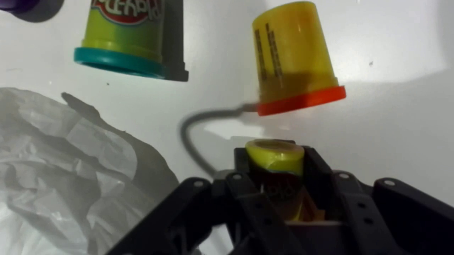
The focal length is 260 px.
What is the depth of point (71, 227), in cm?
13.9
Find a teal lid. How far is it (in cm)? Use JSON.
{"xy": [104, 59], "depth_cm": 13.3}
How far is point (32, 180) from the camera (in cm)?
14.1
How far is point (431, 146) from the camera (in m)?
0.18
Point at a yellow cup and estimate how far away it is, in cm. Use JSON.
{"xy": [300, 86], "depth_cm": 13.5}
